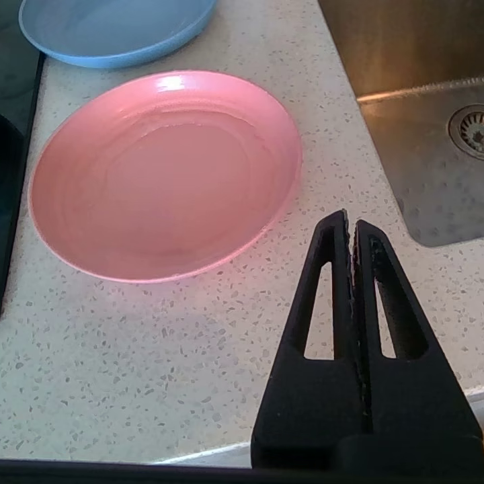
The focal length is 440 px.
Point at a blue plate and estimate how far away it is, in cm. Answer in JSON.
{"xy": [101, 34], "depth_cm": 46.6}
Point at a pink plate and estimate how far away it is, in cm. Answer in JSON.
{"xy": [163, 182], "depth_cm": 36.3}
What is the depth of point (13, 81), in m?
0.433
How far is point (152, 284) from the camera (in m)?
0.307
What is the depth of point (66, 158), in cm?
35.7
